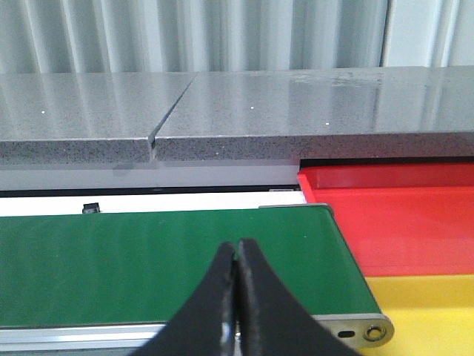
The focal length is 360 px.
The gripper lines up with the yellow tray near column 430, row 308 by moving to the right.
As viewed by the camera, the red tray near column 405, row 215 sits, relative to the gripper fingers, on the right.
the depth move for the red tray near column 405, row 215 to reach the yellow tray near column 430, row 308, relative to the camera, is closer
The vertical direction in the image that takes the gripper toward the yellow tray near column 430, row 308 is down.
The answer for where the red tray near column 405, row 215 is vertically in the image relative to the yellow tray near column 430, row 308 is up.
